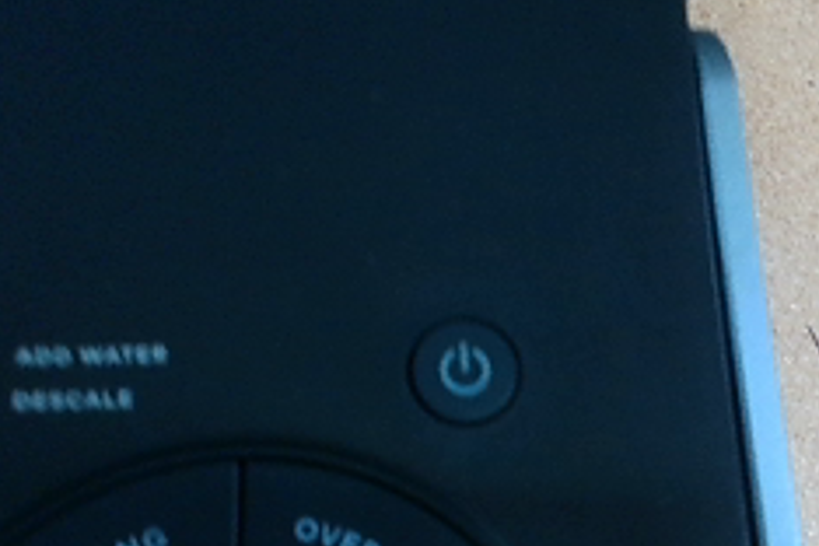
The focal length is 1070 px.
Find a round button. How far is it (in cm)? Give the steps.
Pixel: (467, 365)
Opposite edges: (414, 372), (516, 372)
Size in the image = 516 - 414 = 102 px
Actual size ~ 1.1 cm
Distance from the camera = focal length * actual size / size in the image = 1070 * 1.1 / 102 = 11.5 cm
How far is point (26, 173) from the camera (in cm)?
11.6
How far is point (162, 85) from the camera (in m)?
0.12
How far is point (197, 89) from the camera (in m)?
0.12
